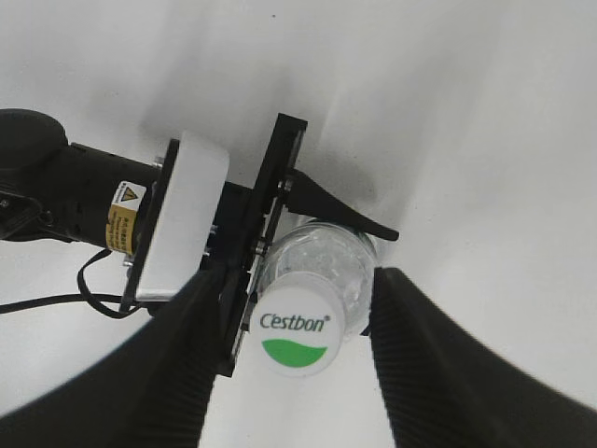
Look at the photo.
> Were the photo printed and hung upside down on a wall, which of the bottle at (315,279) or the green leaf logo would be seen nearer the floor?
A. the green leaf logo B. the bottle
B.
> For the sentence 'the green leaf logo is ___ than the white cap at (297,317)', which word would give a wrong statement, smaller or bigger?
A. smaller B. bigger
B.
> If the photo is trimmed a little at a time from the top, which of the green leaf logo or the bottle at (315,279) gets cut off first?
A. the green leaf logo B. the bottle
B.
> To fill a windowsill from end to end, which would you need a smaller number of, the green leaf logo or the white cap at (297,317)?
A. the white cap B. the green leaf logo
A.
